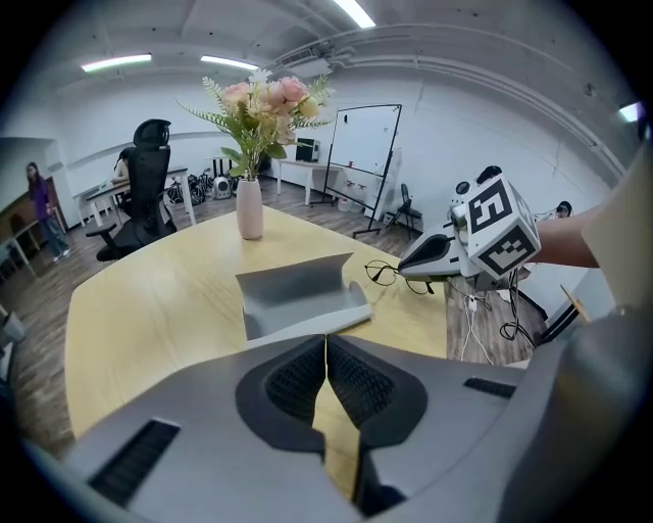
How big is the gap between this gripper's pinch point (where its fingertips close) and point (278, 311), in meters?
0.121

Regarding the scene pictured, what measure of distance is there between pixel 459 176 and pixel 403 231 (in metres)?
1.484

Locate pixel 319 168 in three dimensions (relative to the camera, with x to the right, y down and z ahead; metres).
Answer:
(-0.131, -1.735, 2.707)

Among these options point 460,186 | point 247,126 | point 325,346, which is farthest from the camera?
point 460,186

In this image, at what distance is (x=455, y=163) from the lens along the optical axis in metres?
2.001

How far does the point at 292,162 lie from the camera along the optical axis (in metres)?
2.779

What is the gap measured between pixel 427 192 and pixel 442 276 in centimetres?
313.0

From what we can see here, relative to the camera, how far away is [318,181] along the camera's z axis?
11.872ft

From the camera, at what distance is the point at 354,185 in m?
3.127

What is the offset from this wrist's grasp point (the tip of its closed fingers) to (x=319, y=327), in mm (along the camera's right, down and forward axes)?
(-16, 29, 68)

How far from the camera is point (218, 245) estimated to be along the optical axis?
0.301m

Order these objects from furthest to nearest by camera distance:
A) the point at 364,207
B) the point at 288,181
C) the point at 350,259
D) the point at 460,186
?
the point at 288,181
the point at 364,207
the point at 460,186
the point at 350,259

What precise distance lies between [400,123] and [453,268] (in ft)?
11.722

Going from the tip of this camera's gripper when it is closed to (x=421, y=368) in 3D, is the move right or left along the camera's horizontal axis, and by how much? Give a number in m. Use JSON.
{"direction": "right", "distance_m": 0.035}

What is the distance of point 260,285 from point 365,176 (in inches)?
130.57

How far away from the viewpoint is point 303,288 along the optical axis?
0.755 ft

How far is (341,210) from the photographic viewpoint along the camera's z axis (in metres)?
3.133

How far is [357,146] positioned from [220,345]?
2661 mm

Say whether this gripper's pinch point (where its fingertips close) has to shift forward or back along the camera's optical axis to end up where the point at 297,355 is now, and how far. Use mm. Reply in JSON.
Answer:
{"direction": "back", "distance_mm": 36}

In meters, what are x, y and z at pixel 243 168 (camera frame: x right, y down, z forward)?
(-0.147, -0.161, 0.232)

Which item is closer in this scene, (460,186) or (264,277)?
(264,277)

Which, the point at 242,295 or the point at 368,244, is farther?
the point at 368,244

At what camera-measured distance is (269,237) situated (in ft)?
1.170

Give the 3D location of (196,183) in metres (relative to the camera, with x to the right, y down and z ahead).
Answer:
(-2.441, -1.424, 2.233)

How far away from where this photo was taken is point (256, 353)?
2.86 inches

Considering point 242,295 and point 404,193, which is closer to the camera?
point 242,295

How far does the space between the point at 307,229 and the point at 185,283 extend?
1.015 ft
